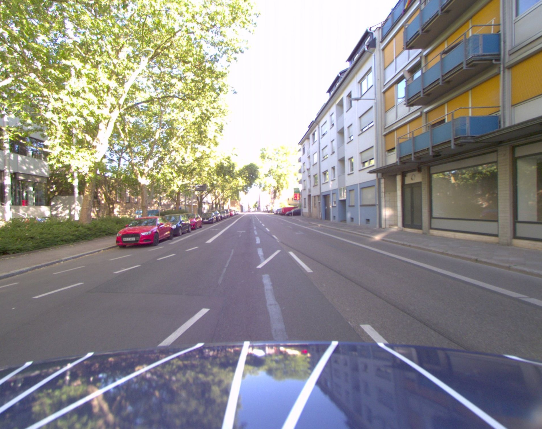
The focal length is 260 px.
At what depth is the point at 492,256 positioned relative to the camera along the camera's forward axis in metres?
8.71

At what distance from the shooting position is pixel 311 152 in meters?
37.9

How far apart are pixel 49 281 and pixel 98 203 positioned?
1530 inches

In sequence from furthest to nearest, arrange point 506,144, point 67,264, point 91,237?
point 91,237, point 506,144, point 67,264

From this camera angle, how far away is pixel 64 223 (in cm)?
1340

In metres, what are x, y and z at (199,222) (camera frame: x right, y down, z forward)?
(-6.57, 0.68, 22.86)

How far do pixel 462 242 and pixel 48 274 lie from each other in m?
15.2

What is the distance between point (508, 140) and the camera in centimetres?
900

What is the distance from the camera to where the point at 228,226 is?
25612 millimetres

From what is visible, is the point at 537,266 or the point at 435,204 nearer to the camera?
the point at 537,266

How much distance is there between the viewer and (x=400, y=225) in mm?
15936

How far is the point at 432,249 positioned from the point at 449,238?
8.94ft

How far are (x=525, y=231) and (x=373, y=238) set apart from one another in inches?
227

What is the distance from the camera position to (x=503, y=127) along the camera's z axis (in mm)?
9550

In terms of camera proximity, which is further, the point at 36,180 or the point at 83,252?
the point at 36,180

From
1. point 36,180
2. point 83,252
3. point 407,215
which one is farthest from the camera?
point 36,180

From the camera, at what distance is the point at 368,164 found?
19.9 meters

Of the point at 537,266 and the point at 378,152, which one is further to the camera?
the point at 378,152

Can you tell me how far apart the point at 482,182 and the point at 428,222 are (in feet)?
10.4

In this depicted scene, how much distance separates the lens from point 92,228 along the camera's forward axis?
1359cm

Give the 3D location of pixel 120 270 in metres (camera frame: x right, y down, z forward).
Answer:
(-4.63, 1.69, 7.55)

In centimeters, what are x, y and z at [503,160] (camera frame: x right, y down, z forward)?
(785, -186, 971)

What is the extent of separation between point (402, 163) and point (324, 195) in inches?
765
